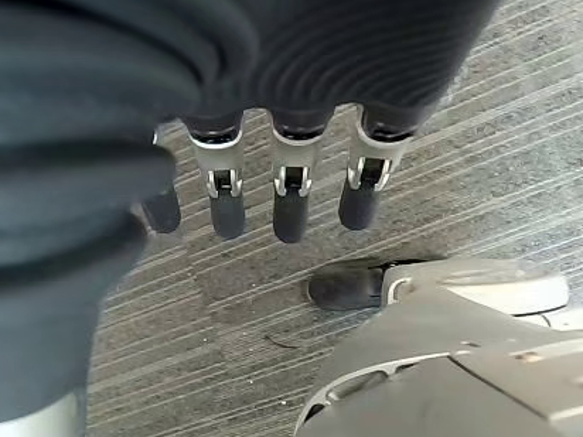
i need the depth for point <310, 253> Looks like 0.617 meters.
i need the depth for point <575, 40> Looks like 0.601 meters.
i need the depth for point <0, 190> Looks like 0.044 meters.
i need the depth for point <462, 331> Looks like 0.197 meters.
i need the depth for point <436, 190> Looks like 0.606 meters.
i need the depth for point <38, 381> Looks like 0.055 meters.
